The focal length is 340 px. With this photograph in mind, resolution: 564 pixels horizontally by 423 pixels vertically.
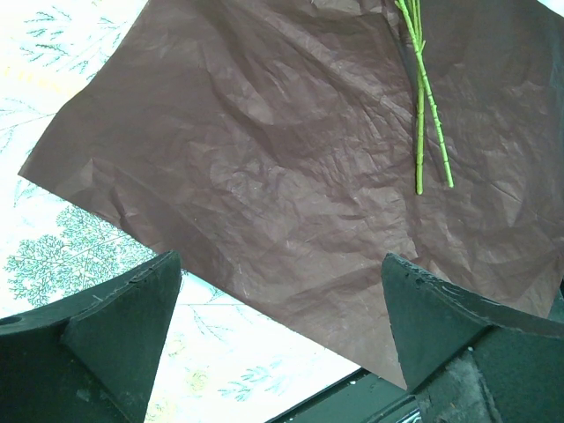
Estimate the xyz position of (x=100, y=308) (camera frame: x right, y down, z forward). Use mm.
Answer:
(-46, 23, 85)

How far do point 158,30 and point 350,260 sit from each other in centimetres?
29.1

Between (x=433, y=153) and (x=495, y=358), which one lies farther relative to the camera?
(x=433, y=153)

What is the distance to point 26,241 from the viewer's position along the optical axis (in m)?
0.274

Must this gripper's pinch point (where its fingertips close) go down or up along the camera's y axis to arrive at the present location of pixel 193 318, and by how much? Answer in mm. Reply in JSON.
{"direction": "down", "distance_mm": 73}

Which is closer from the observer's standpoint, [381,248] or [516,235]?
[381,248]

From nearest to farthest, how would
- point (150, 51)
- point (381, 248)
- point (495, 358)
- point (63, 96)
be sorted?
point (495, 358) < point (63, 96) < point (150, 51) < point (381, 248)

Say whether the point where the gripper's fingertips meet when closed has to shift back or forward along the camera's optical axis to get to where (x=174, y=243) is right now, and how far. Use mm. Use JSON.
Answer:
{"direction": "forward", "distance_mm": 157}

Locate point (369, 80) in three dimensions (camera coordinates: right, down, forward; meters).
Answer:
(0.097, -0.150, 0.382)

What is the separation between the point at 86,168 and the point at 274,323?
217mm

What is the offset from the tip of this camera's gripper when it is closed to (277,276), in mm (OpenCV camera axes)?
(-4, 40, 180)

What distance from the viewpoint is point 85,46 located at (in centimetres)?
30.3

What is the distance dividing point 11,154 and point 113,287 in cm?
25.7

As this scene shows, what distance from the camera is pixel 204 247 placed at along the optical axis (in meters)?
0.313

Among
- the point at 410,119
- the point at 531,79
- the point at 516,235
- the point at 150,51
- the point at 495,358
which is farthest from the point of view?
the point at 531,79

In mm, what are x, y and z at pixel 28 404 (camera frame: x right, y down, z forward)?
(-48, 36, 65)

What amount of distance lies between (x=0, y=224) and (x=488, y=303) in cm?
33.3

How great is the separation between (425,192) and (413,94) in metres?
0.115

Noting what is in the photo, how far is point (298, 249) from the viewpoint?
13.33 inches

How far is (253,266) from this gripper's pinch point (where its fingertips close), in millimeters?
179

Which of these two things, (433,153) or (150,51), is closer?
(150,51)

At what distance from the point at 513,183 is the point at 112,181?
17.97 inches

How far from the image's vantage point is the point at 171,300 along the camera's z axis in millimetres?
140

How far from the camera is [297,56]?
0.360 metres

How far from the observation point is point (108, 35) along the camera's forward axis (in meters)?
0.309

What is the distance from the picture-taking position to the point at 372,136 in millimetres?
377

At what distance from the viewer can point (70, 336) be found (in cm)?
7.3
